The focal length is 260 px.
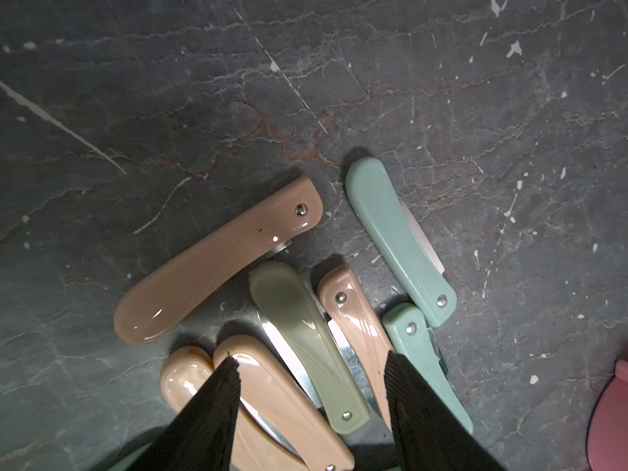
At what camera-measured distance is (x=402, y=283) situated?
145 millimetres

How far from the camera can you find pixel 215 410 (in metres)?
0.073

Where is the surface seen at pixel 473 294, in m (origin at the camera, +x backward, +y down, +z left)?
(-0.164, 0.034, -0.098)

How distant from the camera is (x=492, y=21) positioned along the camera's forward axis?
0.458 feet

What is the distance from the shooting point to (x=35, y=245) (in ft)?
0.341

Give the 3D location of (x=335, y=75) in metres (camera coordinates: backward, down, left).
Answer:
(-0.123, -0.071, -0.010)

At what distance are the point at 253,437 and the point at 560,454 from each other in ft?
0.787

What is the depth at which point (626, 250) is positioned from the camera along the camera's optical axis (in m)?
0.195

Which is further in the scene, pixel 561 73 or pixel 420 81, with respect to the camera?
pixel 561 73

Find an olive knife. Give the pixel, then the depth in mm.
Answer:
[304,338], 132 mm

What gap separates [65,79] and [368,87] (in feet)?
0.413

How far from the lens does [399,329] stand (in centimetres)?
14.4

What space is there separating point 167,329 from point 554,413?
0.882ft

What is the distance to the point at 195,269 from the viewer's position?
11.1 centimetres

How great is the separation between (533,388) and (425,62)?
216 mm

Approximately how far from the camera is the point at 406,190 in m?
0.142

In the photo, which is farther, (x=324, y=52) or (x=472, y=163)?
(x=472, y=163)

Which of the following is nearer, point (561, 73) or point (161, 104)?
point (161, 104)
